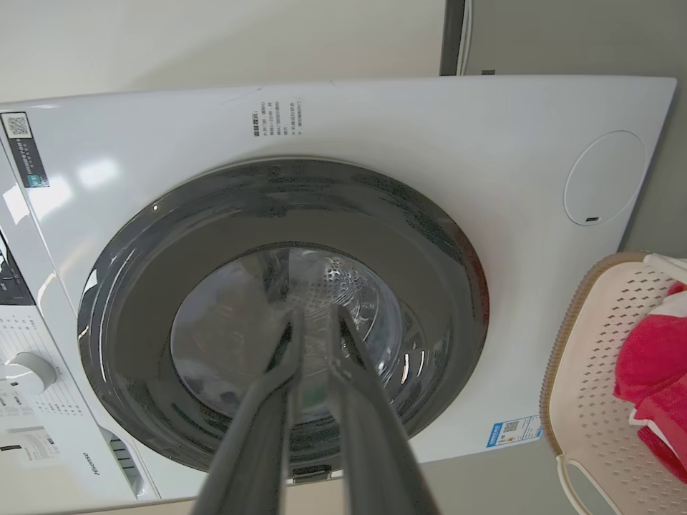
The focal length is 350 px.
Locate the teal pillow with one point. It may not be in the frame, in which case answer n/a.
n/a
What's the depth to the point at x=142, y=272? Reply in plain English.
That's 362 mm.
